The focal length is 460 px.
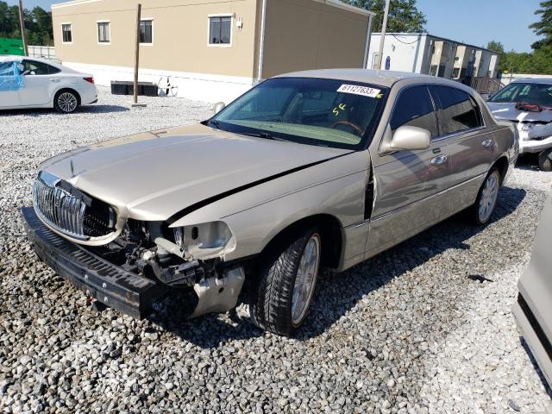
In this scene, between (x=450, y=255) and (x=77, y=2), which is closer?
(x=450, y=255)

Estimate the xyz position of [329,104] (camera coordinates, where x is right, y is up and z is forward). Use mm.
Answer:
(445, 843, 3770)

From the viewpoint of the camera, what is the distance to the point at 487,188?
5.34 metres

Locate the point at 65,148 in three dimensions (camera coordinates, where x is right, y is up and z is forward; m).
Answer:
(-3.75, 1.04, 8.12)

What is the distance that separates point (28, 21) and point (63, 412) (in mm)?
94472

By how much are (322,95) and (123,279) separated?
230 cm

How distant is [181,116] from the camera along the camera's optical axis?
13773mm

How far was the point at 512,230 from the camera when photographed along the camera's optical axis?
547 cm

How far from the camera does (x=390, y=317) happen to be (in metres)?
3.43

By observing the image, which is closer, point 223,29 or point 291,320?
point 291,320

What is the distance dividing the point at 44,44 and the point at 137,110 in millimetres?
67248

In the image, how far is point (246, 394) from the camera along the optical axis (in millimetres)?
2555

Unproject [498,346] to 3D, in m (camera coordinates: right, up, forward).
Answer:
(1.56, -0.97, 3.20)

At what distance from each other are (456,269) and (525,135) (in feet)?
19.3

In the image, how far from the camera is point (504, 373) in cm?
291

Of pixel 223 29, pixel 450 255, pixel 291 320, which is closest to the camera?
pixel 291 320

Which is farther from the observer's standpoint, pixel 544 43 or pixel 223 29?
pixel 544 43

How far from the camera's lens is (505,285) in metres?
4.07

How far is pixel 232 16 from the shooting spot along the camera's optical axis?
59.0 ft

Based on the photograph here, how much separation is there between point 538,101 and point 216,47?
42.2 ft

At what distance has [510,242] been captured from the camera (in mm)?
5090

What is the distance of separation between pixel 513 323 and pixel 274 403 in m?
2.08

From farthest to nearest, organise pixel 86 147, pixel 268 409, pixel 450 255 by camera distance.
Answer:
pixel 450 255 > pixel 86 147 > pixel 268 409
